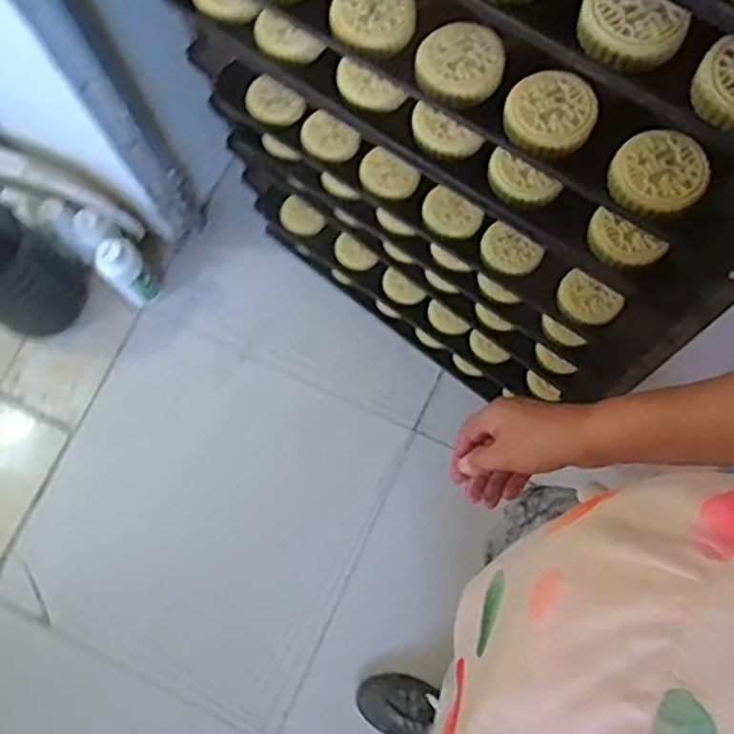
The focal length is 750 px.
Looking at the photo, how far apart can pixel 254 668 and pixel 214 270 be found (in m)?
0.747

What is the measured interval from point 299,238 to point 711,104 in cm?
78.6

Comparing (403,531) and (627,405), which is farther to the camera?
(403,531)

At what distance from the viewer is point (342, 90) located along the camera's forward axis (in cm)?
72.5

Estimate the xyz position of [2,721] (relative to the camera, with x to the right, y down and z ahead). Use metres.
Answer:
(-0.641, 0.622, 1.317)

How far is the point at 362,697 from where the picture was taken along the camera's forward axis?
1.248m

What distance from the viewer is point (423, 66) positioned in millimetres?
612

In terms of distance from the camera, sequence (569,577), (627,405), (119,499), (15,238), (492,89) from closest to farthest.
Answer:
1. (569,577)
2. (627,405)
3. (492,89)
4. (15,238)
5. (119,499)

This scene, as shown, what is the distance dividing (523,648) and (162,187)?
1172mm

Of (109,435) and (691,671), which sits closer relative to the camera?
(691,671)

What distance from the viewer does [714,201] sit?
493 mm

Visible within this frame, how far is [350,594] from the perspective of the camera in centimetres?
137.6

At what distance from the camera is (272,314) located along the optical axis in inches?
57.01

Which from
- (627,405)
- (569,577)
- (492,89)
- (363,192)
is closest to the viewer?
(569,577)

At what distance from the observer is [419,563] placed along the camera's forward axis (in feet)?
4.490

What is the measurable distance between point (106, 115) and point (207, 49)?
1.035 feet

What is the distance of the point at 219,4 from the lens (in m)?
0.752

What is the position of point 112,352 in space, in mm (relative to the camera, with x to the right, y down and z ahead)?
(-501, -29, 1471)

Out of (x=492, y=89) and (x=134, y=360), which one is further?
(x=134, y=360)

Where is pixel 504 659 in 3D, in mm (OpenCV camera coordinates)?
(56, 118, 302)

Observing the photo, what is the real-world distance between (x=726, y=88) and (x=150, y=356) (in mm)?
1188

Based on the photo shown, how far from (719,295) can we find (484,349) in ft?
1.661

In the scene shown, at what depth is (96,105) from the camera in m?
1.072
